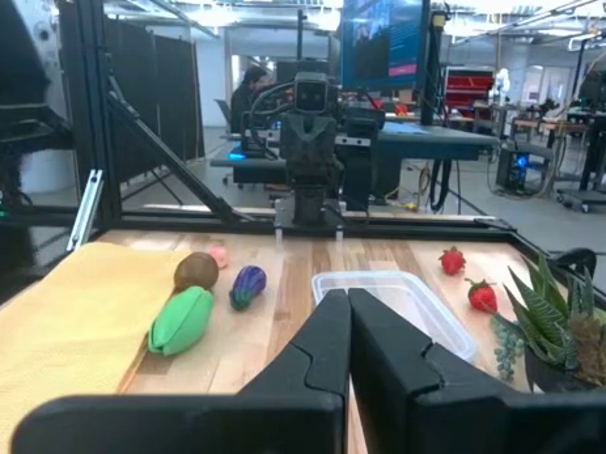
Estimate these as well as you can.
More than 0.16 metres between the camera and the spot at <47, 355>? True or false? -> true
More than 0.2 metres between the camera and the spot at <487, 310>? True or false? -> true
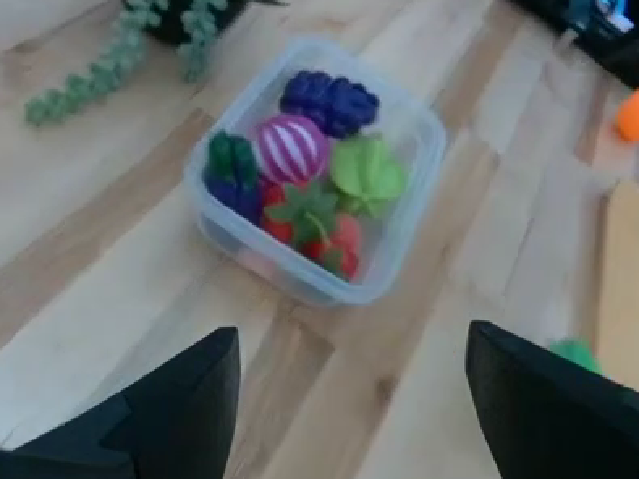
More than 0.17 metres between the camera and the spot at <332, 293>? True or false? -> true
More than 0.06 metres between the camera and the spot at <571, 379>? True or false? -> true
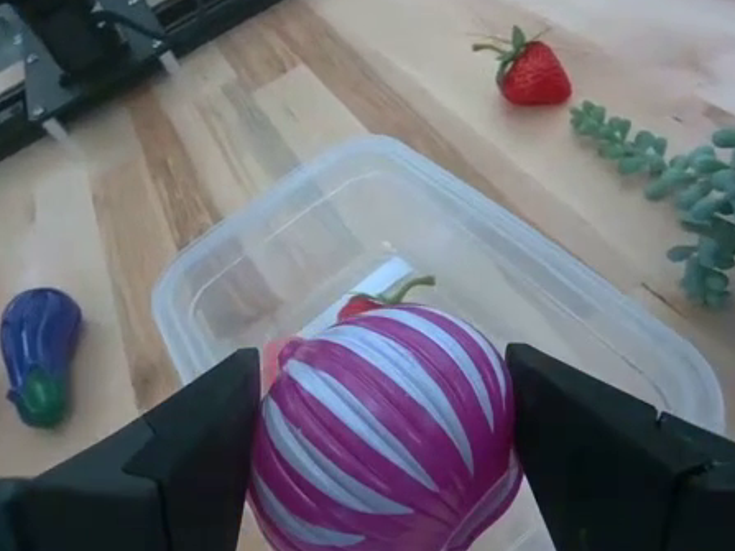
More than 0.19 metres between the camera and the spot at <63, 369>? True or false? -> true
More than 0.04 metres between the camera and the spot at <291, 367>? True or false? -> true
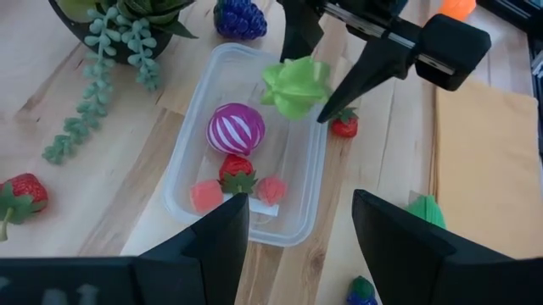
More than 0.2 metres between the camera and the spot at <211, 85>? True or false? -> true
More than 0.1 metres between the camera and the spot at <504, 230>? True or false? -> true
